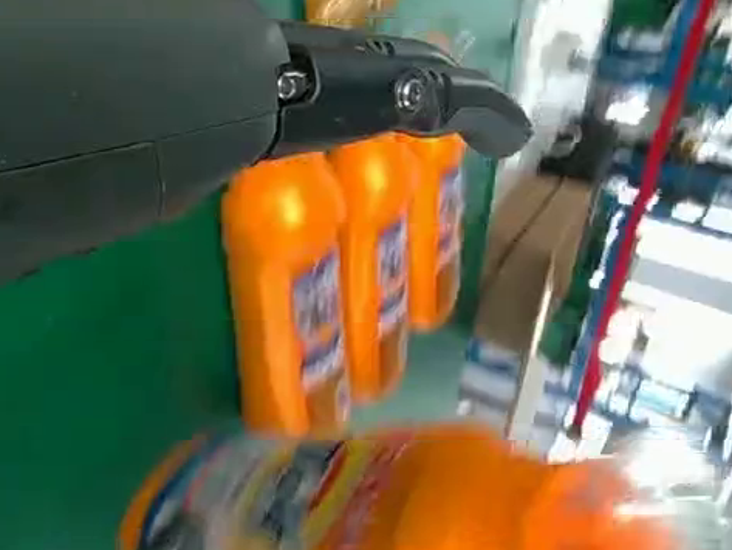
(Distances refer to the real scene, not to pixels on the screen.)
The segment joining the spot at (226, 420) and the spot at (356, 388) has a length of 123 mm.
The real-world distance between the spot at (288, 412) and the spot at (358, 374) is approximately 116 mm.
The spot at (288, 412) appears at a camera distance of 443 mm.
